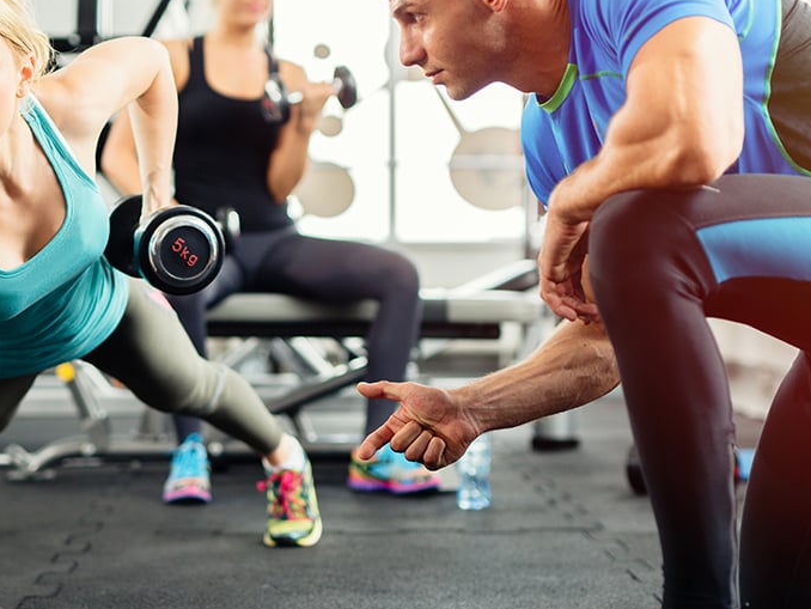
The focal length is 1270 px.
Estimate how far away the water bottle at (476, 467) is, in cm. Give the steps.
Endpoints: (480, 435), (479, 510)
True size ≈ 17.4 cm
Size in pixels = √((480 - 479)² + (510 - 435)²) = 75 px
Distance = focal length × true size / size in pixels = 1270 × 17.4 / 75 = 294.6 cm
